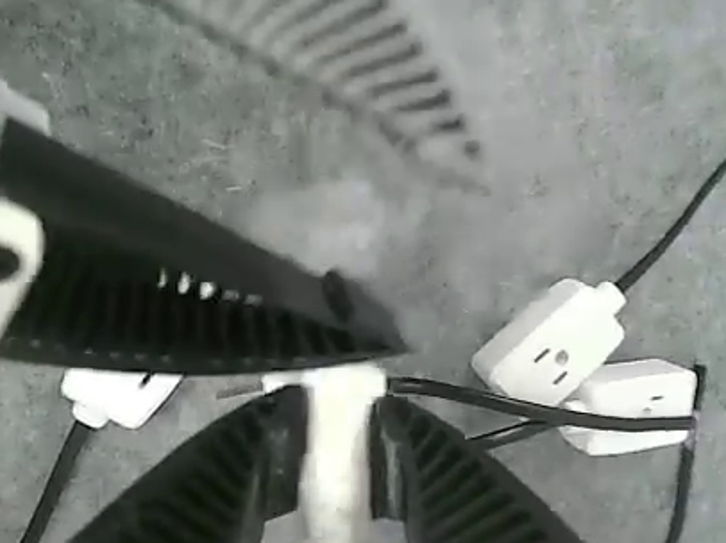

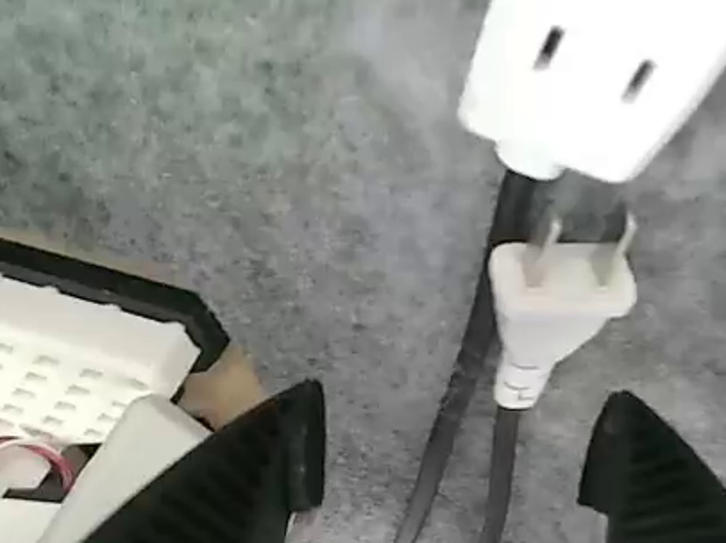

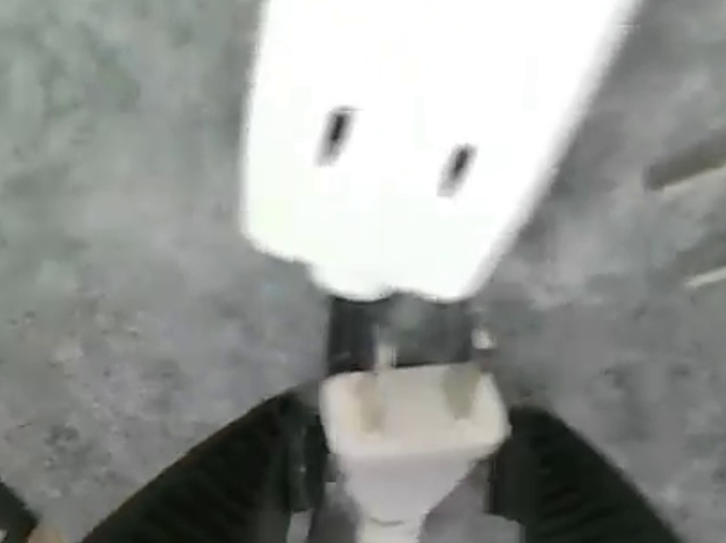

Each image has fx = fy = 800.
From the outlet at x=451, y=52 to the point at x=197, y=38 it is 3.7 cm.
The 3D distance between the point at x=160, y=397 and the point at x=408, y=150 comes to 6.8 cm.
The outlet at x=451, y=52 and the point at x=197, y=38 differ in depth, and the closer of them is the outlet at x=451, y=52.
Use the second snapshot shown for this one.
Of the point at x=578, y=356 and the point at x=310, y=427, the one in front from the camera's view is the point at x=310, y=427.
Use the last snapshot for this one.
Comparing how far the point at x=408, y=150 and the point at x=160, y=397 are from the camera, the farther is the point at x=160, y=397.
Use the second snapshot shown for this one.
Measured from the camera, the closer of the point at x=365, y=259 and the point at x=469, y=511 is the point at x=365, y=259.
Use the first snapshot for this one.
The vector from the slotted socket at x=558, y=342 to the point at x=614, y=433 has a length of 4.1 cm.
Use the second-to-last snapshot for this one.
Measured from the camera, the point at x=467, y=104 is 12.1 cm away.
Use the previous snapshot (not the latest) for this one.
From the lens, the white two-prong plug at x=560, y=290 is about 14.4 cm away.
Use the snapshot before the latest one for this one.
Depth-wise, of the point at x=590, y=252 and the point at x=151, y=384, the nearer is the point at x=590, y=252.
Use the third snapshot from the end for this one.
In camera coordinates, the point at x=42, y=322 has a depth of 11.6 cm.
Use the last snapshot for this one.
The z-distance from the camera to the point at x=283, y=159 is 8.8 cm.
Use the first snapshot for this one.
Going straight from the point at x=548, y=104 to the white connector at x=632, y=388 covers 10.8 cm.
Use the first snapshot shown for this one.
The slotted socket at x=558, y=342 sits 28.5 cm from the camera.
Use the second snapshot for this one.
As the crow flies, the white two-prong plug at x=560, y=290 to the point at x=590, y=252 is 1.0 cm.
